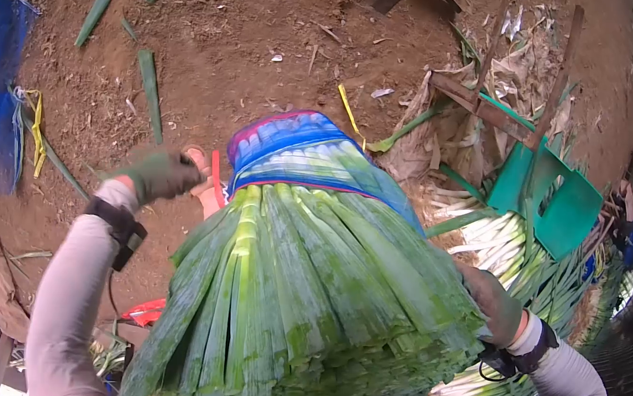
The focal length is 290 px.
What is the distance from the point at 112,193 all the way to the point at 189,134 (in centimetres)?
45.9

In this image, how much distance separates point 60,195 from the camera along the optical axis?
2.186ft

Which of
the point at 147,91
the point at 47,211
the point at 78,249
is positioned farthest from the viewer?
the point at 47,211

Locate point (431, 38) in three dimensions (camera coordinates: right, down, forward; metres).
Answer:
(0.340, -0.453, 0.693)

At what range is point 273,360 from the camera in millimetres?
206

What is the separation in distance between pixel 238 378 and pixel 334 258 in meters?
0.128

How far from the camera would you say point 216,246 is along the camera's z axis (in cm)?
32.7

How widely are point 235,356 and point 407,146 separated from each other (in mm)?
819

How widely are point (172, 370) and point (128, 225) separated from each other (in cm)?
17.1

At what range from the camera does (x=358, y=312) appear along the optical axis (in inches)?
7.69

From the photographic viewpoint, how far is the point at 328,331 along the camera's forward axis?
174 millimetres

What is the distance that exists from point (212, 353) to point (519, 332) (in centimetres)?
32.4

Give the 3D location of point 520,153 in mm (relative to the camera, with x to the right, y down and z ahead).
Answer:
(608, -145, 700)

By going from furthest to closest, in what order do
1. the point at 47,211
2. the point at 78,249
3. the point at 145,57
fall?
the point at 47,211 → the point at 145,57 → the point at 78,249

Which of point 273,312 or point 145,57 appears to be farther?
point 145,57

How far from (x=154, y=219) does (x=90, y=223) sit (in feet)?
2.075

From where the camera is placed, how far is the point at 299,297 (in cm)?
20.7

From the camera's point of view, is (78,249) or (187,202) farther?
(187,202)

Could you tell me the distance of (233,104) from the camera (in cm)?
66.7

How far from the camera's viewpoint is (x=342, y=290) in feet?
0.714

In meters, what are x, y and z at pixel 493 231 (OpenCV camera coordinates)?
(0.619, 0.097, 0.872)

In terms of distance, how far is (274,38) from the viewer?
597 millimetres
